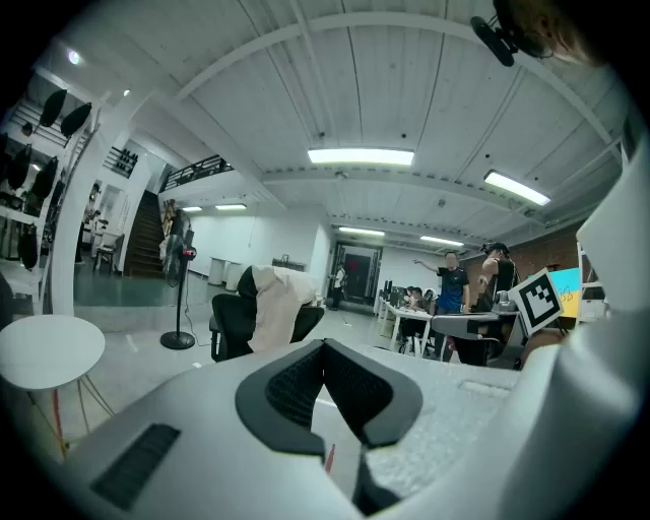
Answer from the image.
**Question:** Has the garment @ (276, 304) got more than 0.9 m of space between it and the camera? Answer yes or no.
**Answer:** no

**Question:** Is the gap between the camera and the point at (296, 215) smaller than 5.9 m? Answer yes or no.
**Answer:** yes

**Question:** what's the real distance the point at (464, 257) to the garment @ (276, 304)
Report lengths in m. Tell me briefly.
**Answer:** 6.42 m or so.

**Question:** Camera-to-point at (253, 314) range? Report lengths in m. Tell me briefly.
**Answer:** The point at (253, 314) sits about 0.61 m away.

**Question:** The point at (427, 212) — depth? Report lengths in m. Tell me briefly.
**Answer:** It's about 3.08 m away.

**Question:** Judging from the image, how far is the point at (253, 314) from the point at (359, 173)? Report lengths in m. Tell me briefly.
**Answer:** 2.54 m

